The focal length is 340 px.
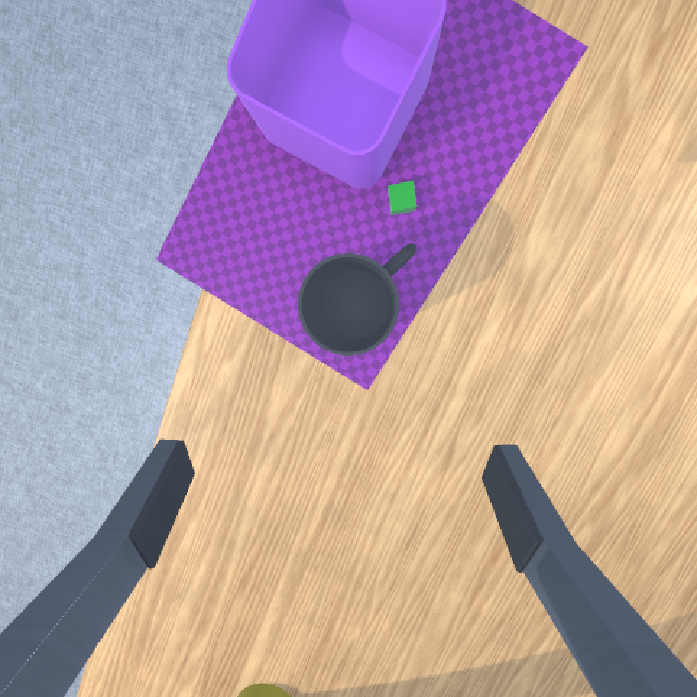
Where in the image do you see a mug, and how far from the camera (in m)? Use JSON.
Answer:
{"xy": [352, 301], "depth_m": 0.367}

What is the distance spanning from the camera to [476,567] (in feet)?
1.32

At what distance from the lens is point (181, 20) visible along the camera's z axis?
1028 mm

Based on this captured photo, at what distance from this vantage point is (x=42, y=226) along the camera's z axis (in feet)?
3.77

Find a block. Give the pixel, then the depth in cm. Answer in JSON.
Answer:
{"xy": [402, 197], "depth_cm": 33.7}

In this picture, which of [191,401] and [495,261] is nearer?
[495,261]

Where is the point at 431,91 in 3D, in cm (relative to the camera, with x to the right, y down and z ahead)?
(8.3, -25.4, 33.7)

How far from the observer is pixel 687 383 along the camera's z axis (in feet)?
1.17

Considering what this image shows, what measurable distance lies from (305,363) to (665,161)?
412mm

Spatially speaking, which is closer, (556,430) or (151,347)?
(556,430)

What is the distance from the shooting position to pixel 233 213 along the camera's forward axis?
0.37 metres

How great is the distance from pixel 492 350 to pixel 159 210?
1162 mm

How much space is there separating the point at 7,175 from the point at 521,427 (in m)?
1.67

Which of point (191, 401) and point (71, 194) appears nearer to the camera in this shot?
point (191, 401)

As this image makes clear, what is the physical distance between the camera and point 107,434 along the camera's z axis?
1.23m

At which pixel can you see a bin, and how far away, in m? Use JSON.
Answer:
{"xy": [337, 54], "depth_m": 0.336}

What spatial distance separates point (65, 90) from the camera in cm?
108.2

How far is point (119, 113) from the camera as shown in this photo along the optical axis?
1.08 meters

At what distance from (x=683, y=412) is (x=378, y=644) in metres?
0.44

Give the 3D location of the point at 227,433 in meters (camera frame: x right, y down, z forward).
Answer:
(-0.143, 0.101, 0.404)
